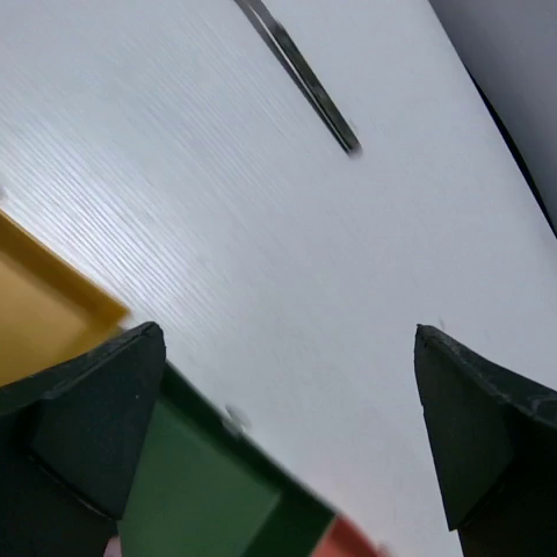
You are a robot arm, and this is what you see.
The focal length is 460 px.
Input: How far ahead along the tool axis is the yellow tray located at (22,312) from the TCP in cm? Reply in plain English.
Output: Close to 6.6 centimeters.
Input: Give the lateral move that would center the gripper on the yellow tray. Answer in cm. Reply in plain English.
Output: Should be 15.4 centimeters left.
